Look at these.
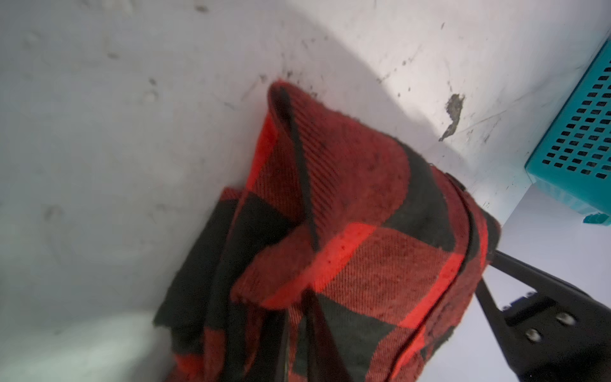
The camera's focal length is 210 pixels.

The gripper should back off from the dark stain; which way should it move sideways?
left
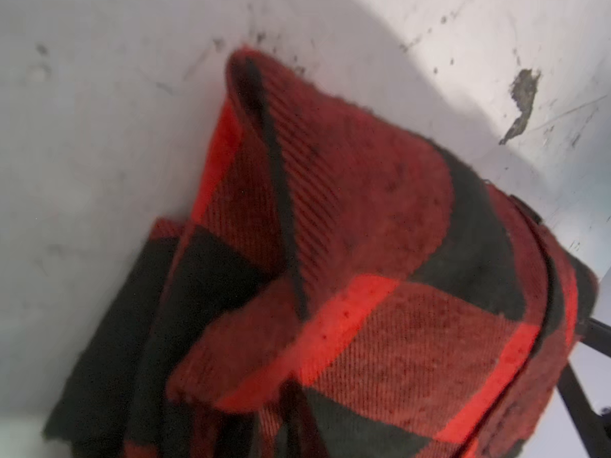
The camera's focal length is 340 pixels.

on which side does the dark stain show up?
right
